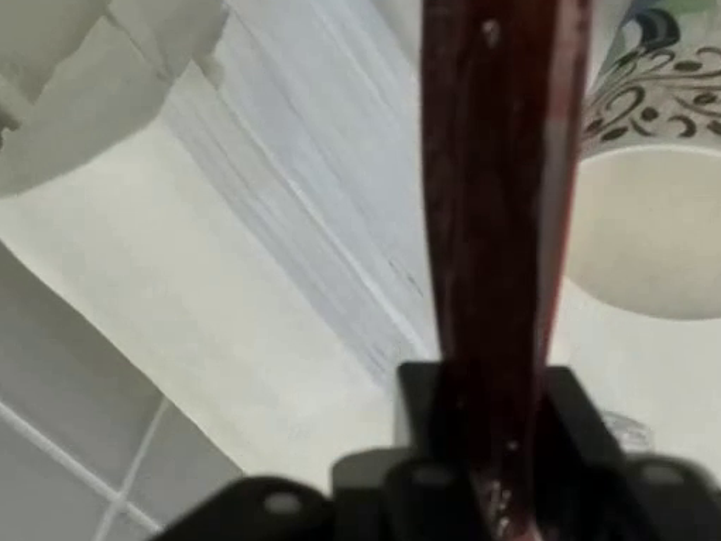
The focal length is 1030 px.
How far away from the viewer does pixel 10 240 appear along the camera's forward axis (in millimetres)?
328

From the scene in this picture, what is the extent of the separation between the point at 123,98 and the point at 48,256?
0.187ft

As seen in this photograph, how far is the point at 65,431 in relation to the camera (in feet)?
1.342

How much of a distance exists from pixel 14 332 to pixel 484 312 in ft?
0.950

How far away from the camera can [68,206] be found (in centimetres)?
31.1

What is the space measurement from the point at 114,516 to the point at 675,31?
28.4 cm

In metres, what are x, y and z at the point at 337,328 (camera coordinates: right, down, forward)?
(-0.008, 0.020, 0.352)

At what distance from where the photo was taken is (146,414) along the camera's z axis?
44.2 centimetres

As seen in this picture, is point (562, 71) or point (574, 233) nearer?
point (562, 71)

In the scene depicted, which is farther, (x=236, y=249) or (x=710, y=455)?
(x=710, y=455)

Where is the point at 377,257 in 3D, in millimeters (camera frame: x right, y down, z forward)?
(6, -4, 386)

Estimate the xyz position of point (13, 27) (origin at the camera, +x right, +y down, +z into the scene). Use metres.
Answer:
(-0.135, -0.094, 0.400)

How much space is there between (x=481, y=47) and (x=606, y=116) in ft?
0.703

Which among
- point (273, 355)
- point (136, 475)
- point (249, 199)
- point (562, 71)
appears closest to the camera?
point (562, 71)

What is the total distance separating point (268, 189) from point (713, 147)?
13.3 centimetres

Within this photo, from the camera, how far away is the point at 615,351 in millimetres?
586

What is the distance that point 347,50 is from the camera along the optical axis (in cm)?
41.3

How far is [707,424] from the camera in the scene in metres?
0.614

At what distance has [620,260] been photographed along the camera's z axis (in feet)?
1.195

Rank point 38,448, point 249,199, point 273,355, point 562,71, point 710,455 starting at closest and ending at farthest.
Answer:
point 562,71, point 249,199, point 273,355, point 38,448, point 710,455

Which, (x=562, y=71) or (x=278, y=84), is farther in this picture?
(x=278, y=84)

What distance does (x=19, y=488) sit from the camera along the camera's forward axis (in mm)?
390

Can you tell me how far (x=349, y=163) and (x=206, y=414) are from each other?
0.358ft
